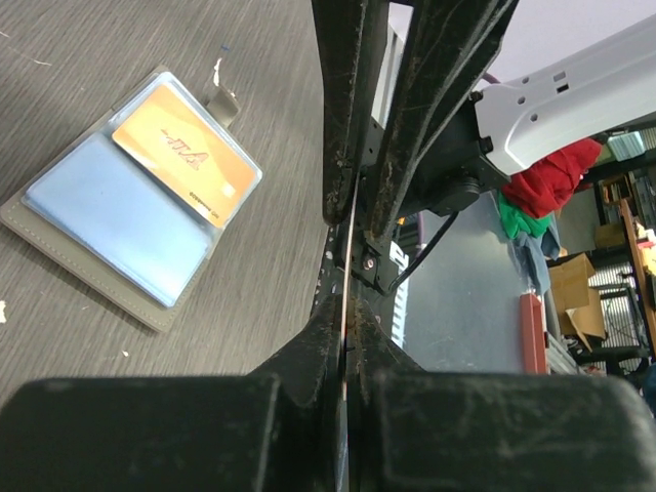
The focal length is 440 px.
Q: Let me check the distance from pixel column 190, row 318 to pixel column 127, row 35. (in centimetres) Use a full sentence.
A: The actual distance between pixel column 190, row 318 and pixel column 127, row 35 is close to 19.6 cm.
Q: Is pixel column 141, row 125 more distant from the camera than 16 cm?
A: Yes.
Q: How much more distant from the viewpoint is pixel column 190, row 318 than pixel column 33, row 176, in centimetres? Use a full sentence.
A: The difference in camera distance, pixel column 190, row 318 minus pixel column 33, row 176, is 4.6 cm.
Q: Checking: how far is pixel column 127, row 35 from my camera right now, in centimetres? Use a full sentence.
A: From where the picture was taken, pixel column 127, row 35 is about 30.6 cm away.
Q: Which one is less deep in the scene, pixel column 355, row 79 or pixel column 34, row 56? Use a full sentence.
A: Out of pixel column 355, row 79 and pixel column 34, row 56, closest to the camera is pixel column 355, row 79.
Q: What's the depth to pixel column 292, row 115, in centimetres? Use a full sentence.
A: The distance from the camera to pixel column 292, row 115 is 41.7 cm.
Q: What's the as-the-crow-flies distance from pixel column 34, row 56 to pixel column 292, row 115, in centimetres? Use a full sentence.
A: Pixel column 292, row 115 lies at a distance from pixel column 34, row 56 of about 20.9 cm.
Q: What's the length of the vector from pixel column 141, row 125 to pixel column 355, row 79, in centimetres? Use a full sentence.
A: Between pixel column 141, row 125 and pixel column 355, row 79, the distance is 21.2 cm.
